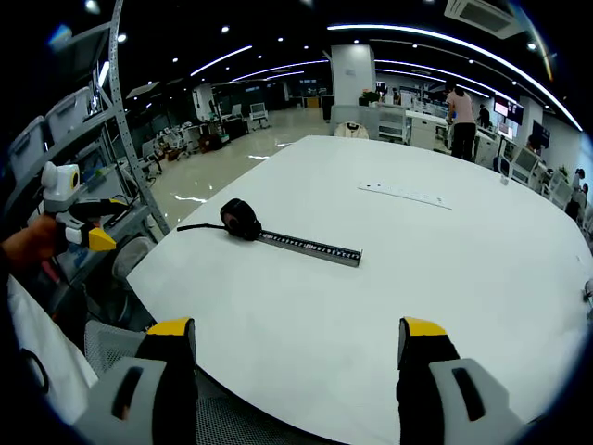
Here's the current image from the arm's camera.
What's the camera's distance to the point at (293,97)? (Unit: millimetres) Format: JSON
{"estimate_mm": 5608}
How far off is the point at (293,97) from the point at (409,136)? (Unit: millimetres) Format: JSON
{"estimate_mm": 4713}
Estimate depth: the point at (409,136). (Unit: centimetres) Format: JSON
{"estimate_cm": 252.4}
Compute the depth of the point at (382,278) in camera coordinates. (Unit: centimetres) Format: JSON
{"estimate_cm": 31.7}
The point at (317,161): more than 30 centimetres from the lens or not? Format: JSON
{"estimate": true}
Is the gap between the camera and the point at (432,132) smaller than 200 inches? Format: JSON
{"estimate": true}
